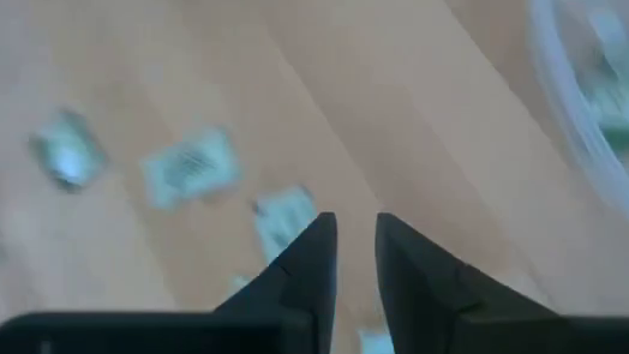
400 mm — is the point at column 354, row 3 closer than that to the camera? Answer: Yes
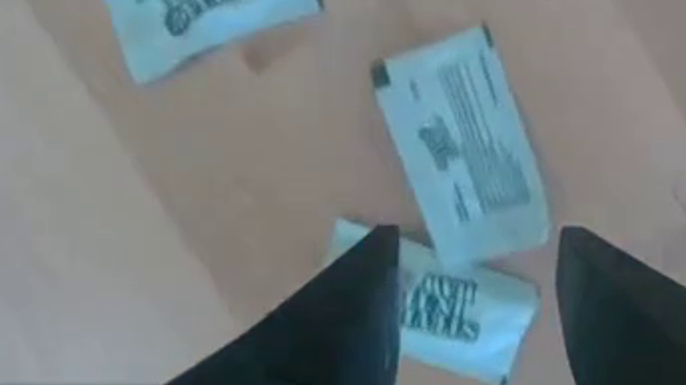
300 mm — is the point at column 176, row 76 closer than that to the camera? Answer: Yes
